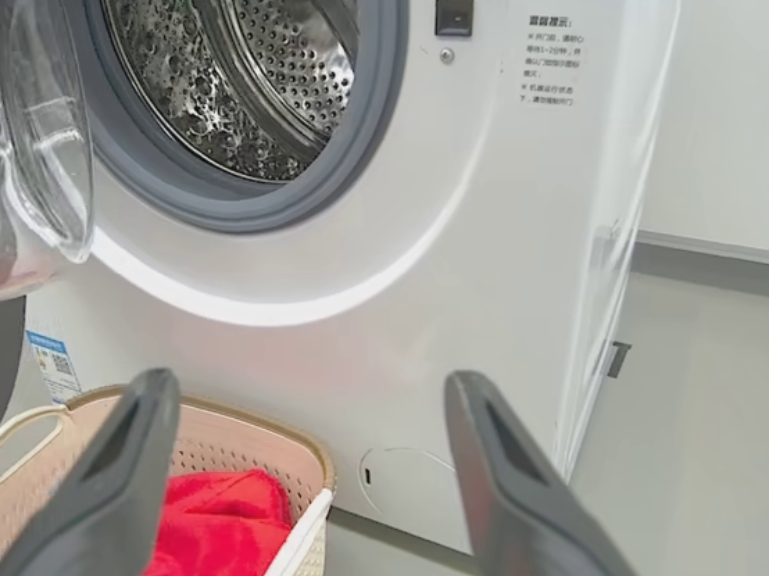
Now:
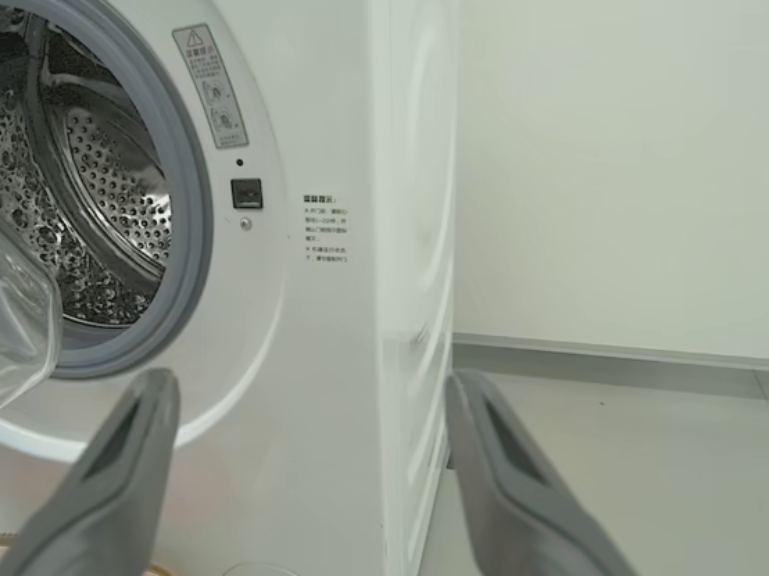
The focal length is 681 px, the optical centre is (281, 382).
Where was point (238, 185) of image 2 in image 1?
[444, 5]
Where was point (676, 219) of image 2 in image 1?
out of view
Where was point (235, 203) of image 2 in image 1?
[437, 29]
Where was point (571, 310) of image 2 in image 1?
out of view
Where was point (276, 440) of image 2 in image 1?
[446, 316]
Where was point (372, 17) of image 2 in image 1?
out of view
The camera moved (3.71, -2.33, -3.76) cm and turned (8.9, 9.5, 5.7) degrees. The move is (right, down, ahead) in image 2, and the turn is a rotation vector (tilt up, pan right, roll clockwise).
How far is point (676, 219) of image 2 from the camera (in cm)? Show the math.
In image 1: out of view, so can't triangulate
Depth ~ 88.5 cm
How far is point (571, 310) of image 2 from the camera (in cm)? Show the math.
In image 1: out of view, so can't triangulate
Depth ~ 99.4 cm
